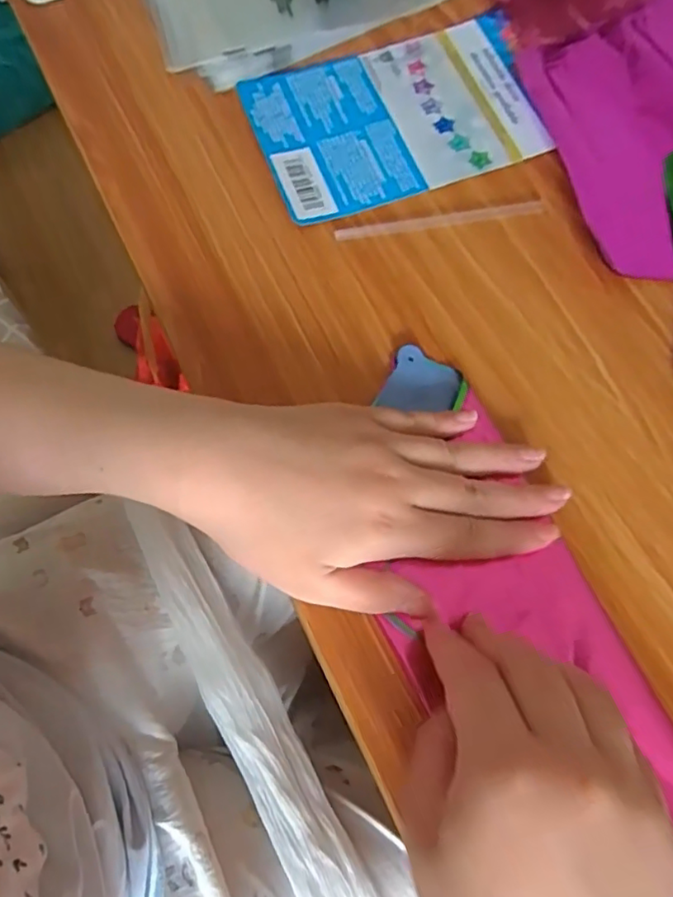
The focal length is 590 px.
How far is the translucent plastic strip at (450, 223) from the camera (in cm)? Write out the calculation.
Edges: (334, 237), (542, 206)
Physical size ≈ 12.0 cm
Apparent size = √((542 - 334)² + (237 - 206)²) = 210 px
Depth = focal length × physical size / apparent size = 590 × 12.0 / 210 = 33.7 cm
